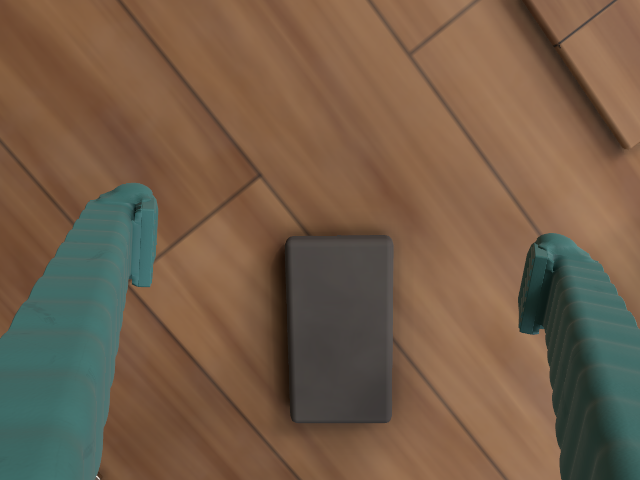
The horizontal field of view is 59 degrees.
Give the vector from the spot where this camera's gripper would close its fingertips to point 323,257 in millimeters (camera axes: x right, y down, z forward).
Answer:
(-8, 5, 59)

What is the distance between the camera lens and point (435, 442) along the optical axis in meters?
0.407

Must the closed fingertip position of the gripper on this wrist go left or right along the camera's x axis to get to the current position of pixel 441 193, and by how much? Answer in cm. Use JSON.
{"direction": "right", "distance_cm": 6.9}

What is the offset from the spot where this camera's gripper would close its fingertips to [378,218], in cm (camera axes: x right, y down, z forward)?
(2.8, -2.0, 7.0)

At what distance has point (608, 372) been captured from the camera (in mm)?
139

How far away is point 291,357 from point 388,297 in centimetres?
7.6

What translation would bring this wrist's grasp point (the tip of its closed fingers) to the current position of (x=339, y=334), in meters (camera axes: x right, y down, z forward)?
(0.002, 0.056, 0.069)

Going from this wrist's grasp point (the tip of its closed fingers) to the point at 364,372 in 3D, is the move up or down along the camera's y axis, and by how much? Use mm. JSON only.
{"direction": "down", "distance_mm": 82}

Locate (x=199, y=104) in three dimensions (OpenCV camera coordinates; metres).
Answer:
(-0.077, -0.086, 0.361)

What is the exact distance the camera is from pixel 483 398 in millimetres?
398

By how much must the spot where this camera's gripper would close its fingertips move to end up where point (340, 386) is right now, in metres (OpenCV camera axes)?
(0.003, 0.092, 0.077)

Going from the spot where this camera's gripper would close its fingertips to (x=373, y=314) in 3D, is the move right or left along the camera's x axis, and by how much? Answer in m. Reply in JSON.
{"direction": "right", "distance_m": 0.024}

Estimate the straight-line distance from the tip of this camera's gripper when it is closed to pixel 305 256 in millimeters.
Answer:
62

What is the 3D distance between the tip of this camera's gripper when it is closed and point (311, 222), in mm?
76

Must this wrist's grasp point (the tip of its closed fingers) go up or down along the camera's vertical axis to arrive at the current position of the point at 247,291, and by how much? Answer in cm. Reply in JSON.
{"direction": "down", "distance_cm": 2.9}

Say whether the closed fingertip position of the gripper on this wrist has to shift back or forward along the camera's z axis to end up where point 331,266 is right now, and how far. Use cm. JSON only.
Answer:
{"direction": "forward", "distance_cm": 6.0}

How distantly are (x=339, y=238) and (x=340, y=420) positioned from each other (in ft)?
0.413

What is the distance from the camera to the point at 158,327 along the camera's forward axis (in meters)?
0.395

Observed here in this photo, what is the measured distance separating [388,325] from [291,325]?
6.4 centimetres

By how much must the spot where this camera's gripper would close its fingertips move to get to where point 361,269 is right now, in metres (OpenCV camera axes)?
(0.016, 0.013, 0.059)
